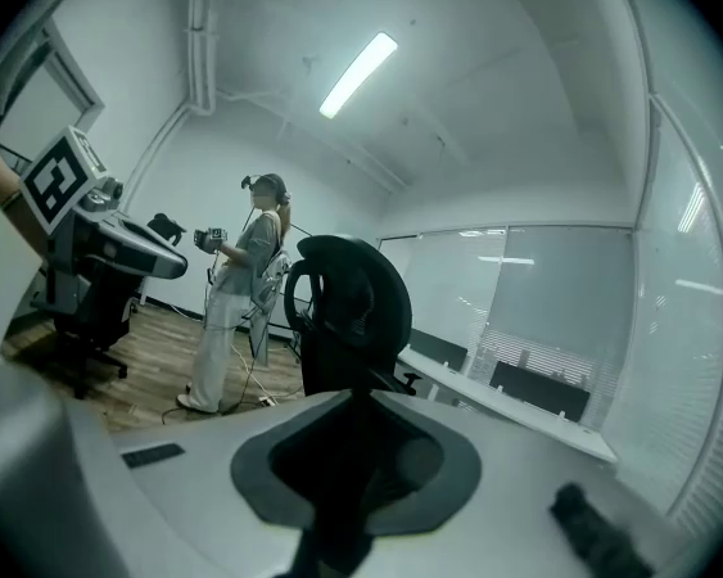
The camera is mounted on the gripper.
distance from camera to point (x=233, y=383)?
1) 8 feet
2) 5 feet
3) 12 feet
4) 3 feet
2
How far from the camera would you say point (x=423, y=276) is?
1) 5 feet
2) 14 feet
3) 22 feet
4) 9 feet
4
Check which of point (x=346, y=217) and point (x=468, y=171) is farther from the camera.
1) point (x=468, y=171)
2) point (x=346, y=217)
2
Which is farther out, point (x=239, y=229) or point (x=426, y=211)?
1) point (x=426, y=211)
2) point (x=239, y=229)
1
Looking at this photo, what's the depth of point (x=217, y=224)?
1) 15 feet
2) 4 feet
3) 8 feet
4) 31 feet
3
